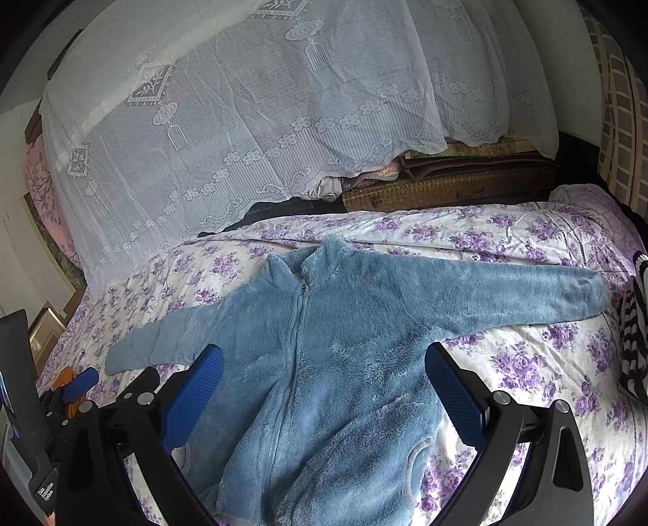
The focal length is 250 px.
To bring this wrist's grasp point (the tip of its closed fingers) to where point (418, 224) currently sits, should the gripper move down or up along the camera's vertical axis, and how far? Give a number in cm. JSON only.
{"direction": "up", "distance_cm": 12.4}

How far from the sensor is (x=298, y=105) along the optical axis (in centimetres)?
50.7

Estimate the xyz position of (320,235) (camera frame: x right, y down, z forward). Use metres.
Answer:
(-0.009, -0.074, 0.483)

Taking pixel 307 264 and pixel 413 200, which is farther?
pixel 413 200

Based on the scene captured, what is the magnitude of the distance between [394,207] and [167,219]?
0.714 m

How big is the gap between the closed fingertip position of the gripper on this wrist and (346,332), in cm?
19.5

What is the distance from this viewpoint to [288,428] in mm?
221

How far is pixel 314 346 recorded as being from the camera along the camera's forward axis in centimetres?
31.6

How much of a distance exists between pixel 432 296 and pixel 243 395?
0.283 meters

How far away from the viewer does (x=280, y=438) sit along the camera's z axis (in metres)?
0.211

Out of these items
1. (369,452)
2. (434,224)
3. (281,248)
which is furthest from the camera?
(281,248)

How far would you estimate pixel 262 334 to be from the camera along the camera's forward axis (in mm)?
358

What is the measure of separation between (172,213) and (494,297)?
86.7 cm

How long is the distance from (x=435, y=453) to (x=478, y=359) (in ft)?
0.389

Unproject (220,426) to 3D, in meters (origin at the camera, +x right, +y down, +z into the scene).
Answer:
(-0.128, 0.188, 0.244)

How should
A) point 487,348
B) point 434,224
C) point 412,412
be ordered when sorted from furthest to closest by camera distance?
point 434,224
point 487,348
point 412,412

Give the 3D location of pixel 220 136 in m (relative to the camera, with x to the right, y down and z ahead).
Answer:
(-0.282, -0.371, 0.563)

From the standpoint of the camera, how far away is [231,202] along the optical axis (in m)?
0.684

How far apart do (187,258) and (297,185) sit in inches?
14.25

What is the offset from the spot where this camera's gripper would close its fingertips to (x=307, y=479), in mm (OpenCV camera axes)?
(-17, 149, 37)

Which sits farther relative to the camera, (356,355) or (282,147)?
(282,147)

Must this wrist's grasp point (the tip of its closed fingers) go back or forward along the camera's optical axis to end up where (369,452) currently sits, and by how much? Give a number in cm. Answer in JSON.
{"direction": "forward", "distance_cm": 4.9}

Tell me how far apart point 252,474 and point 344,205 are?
1.979ft

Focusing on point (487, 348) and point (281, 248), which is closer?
point (487, 348)

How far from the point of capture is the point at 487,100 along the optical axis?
41.2 centimetres

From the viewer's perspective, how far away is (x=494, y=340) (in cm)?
24.3

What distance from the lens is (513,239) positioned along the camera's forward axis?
320 mm
